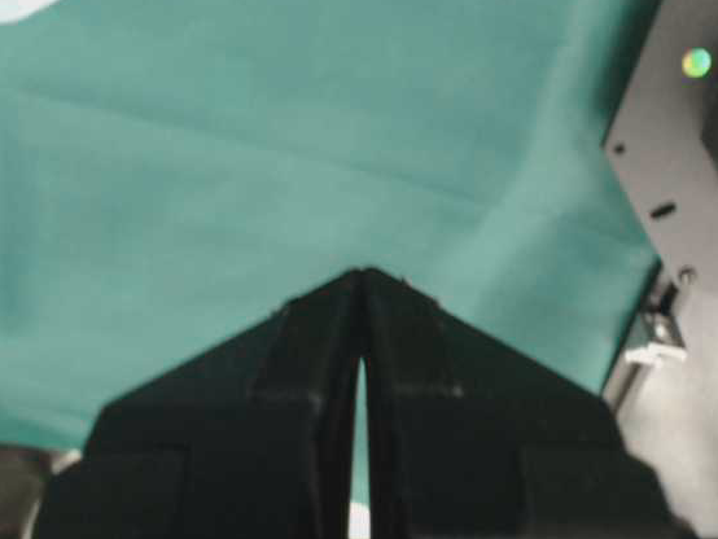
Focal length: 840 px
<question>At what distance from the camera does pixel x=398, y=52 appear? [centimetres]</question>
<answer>Approximately 39.2 centimetres.</answer>
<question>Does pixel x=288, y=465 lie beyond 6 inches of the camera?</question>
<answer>no</answer>
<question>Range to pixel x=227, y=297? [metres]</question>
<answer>I'd say 0.473 metres.</answer>
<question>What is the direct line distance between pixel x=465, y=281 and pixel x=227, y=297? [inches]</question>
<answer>They're about 5.2 inches apart.</answer>
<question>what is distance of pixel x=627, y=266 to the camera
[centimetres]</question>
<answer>43.3 centimetres.</answer>
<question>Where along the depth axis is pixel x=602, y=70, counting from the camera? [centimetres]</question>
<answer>Depth: 38.5 centimetres.</answer>
